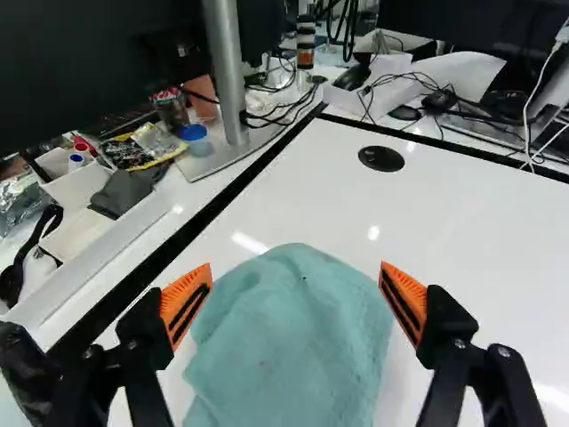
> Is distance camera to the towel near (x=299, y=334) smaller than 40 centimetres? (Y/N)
Y
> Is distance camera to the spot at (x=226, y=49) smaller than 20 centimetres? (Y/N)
N
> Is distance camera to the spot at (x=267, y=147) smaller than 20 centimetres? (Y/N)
N
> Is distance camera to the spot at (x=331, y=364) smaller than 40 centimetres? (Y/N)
Y
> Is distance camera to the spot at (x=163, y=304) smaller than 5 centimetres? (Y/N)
N
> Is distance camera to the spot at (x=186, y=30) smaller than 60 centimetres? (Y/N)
Y
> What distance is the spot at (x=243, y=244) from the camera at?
Around 27.3 centimetres
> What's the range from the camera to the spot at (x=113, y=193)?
Around 28.1 centimetres
